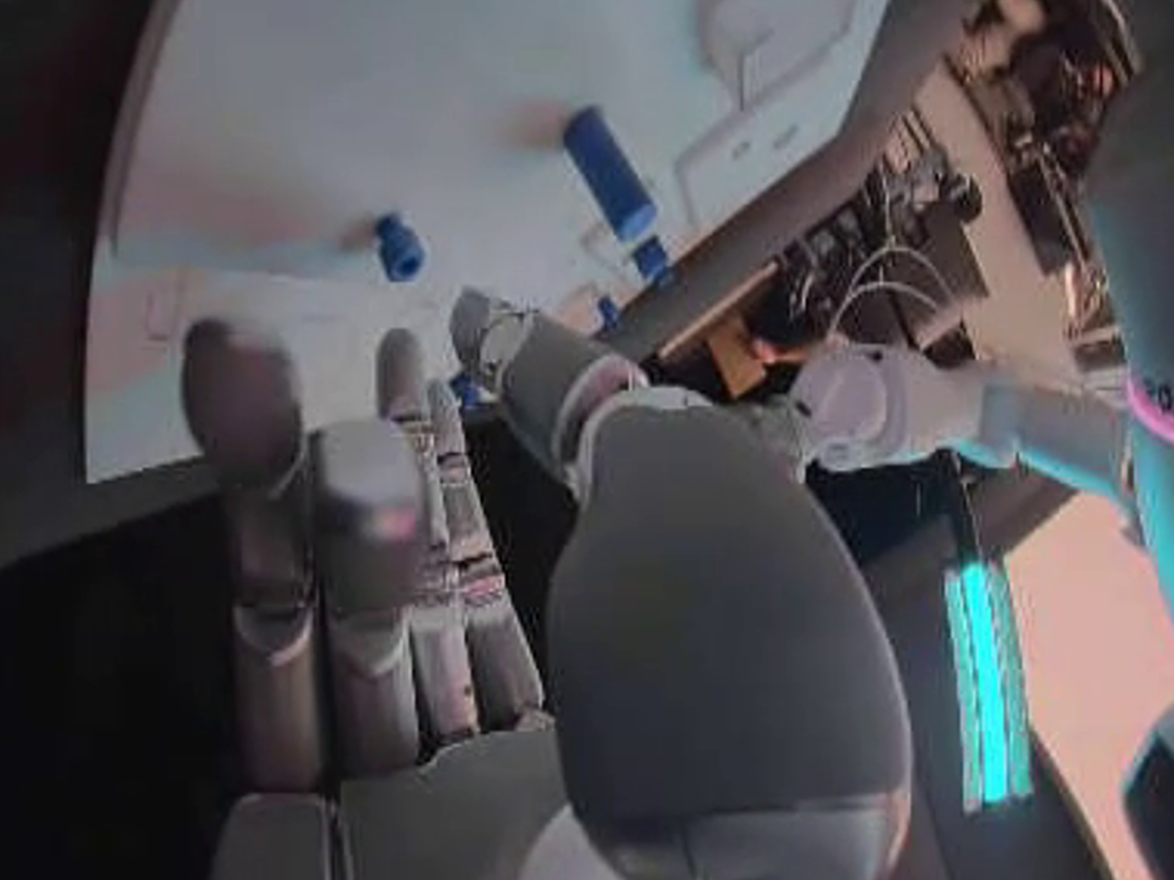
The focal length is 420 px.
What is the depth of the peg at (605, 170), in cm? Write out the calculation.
Actual size ≈ 4.5 cm
Edge pixels: (574, 116), (644, 237)
Apparent size = √((644 - 574)² + (237 - 116)²) = 140 px
Distance from the camera = focal length · actual size / apparent size = 420 · 4.5 / 140 = 13.5 cm
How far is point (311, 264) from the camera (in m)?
0.120
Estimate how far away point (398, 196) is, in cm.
12.1
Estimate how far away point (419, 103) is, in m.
0.096
